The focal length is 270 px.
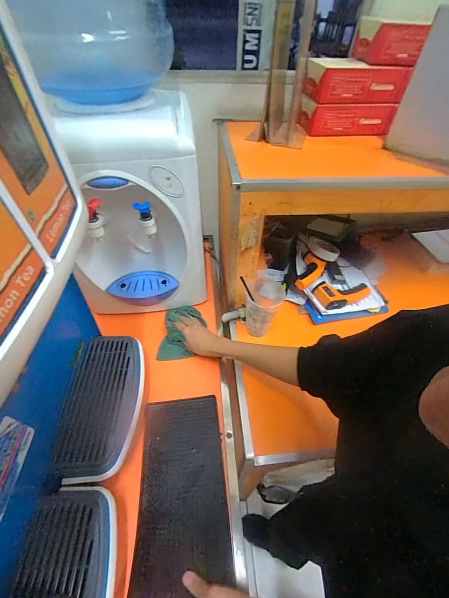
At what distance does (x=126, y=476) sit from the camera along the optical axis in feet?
1.543

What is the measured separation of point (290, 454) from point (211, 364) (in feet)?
0.790

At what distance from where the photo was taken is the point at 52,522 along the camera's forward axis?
0.369 metres

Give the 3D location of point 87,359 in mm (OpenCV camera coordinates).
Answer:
(-268, 118, 526)

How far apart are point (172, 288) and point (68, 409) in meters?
0.318

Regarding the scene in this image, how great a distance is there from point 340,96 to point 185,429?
0.760 m

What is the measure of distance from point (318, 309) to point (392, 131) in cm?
42.1

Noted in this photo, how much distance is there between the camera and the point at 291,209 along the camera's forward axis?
0.511 meters

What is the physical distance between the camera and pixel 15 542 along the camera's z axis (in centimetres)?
33.9

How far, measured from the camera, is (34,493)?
0.382 metres

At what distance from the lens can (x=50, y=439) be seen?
0.435 meters

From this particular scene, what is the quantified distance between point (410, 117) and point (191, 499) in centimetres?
84.4

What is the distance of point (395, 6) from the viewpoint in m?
0.557

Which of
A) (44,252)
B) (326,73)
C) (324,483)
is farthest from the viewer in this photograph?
(326,73)

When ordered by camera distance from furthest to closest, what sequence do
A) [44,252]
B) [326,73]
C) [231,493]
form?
[326,73] > [231,493] > [44,252]

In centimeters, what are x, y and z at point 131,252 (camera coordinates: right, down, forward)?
(-21.4, -10.8, 61.6)

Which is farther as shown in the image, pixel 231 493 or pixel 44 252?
pixel 231 493

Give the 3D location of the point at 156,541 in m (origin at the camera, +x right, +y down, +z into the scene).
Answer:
(-0.107, 0.381, 0.423)

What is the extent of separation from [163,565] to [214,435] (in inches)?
7.77

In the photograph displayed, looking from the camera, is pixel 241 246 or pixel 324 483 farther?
pixel 241 246

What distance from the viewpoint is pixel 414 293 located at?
2.824 feet

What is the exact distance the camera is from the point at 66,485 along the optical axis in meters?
0.405
